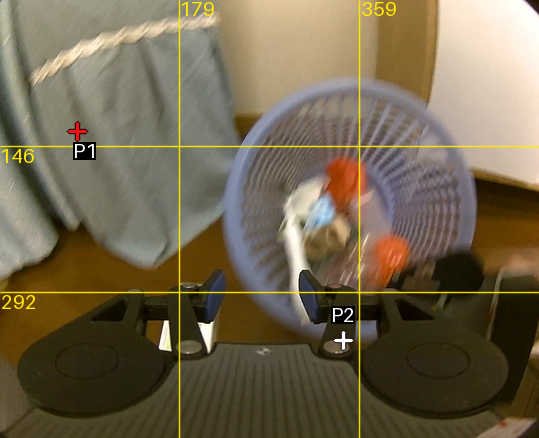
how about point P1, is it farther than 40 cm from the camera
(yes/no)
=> no
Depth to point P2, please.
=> Roughly 6 cm from the viewpoint.
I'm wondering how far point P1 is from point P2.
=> Estimated: 36 cm.
